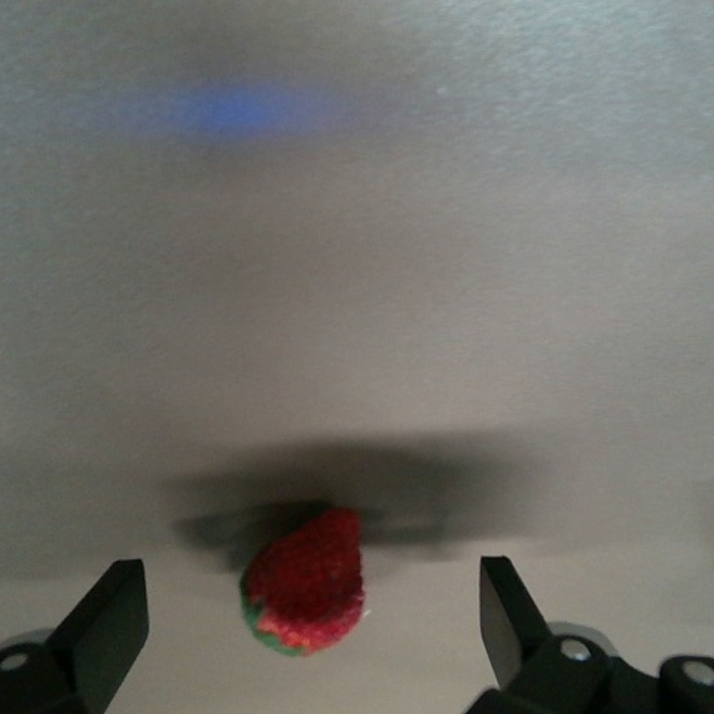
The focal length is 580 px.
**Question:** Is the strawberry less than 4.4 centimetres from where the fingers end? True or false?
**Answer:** true

